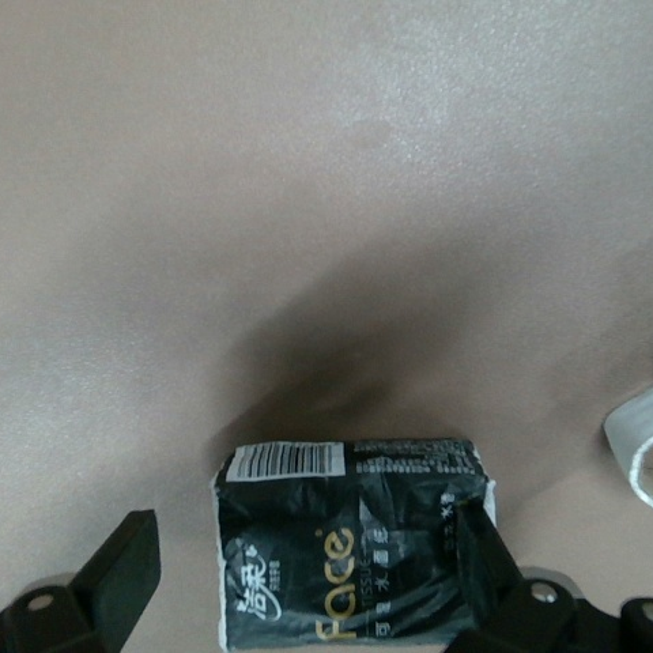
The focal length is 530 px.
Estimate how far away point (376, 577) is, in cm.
14.1
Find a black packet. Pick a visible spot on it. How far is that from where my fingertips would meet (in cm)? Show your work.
Where the fingertips would meet: at (307, 520), depth ≈ 16.4 cm
Black packet: at (336, 531), depth ≈ 13.9 cm
Forward = object depth - fingertip depth = 13.9 - 16.4 = -2.5 cm
Right of the fingertips ≈ 0.9 cm
Down from the fingertips ≈ -0.6 cm
Total distance = sqrt(forward^2 + right^2 + down^2) = sqrt((-2.5)^2 + 0.9^2 + (-0.6)^2) = 2.7 cm
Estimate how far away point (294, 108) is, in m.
0.139
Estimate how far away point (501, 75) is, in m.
0.133
